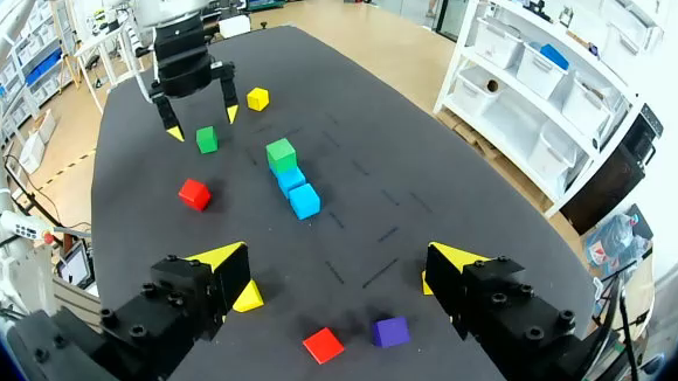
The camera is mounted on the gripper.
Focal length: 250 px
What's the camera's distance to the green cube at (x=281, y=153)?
~30.8 cm
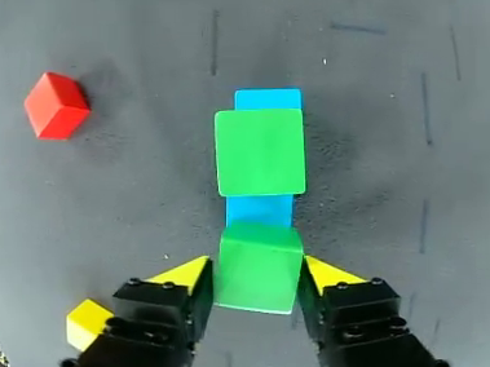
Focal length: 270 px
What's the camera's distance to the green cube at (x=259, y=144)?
~9.2 cm
